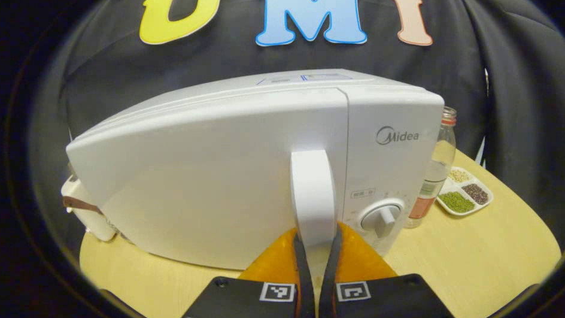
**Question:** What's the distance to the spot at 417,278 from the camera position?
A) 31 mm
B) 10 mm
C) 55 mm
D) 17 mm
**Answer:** C

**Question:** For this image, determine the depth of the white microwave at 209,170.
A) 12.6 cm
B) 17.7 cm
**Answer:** A

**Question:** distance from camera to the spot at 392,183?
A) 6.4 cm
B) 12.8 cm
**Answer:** B

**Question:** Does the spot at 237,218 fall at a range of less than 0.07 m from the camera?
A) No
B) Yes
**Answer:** A

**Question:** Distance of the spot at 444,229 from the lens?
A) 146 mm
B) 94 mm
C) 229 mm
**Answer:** C

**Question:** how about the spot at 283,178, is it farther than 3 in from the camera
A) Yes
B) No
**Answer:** A

